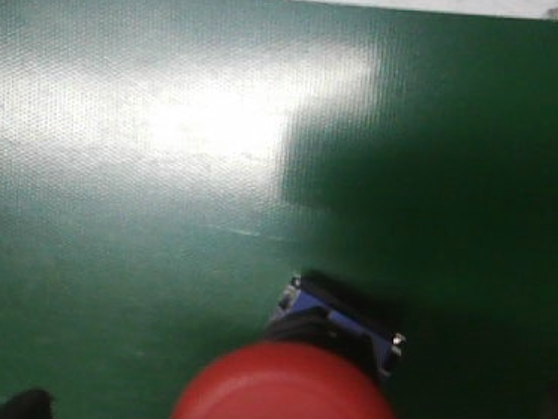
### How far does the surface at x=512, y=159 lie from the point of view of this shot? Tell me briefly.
About 17.8 cm.

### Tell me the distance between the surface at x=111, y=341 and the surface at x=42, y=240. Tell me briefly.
roughly 3.2 cm

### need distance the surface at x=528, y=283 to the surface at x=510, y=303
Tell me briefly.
Close to 0.6 cm.

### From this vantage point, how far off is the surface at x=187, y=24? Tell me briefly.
I'd estimate 18.5 cm.

